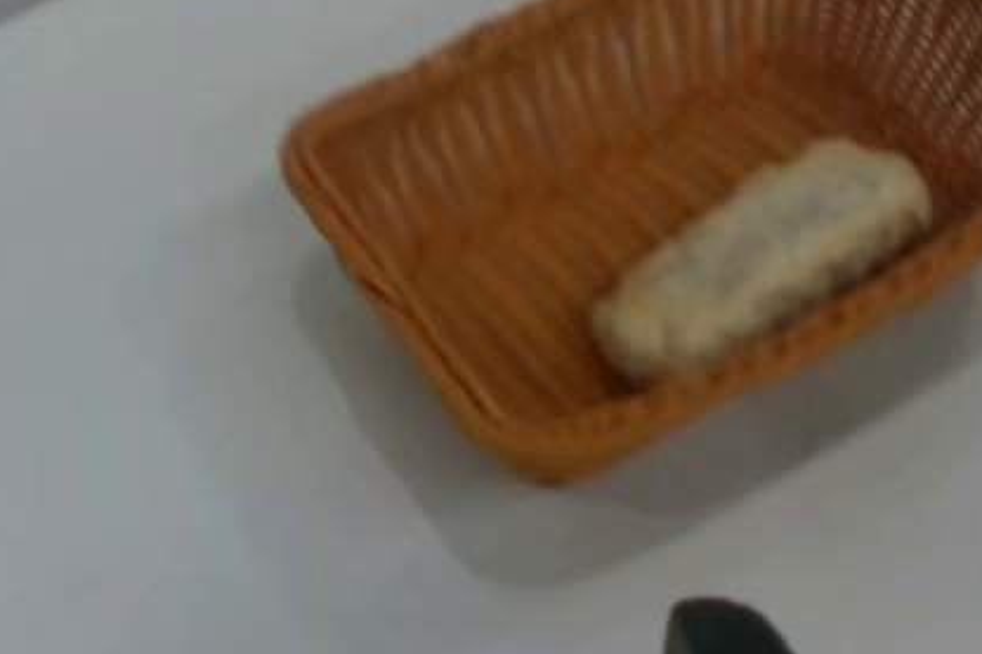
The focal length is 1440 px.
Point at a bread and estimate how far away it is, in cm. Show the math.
Pixel: (768, 256)
Endpoints: (605, 356), (908, 159)
Size in the image = √((908 − 605)² + (356 − 159)²) = 361 px
Physical size ≈ 14.9 cm
Depth = focal length × physical size ÷ size in the image = 1440 × 14.9 ÷ 361 = 59.4 cm
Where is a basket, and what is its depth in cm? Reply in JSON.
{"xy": [402, 192], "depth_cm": 62.2}
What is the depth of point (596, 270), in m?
0.615
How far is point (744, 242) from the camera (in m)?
0.562
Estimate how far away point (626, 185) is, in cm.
64.2
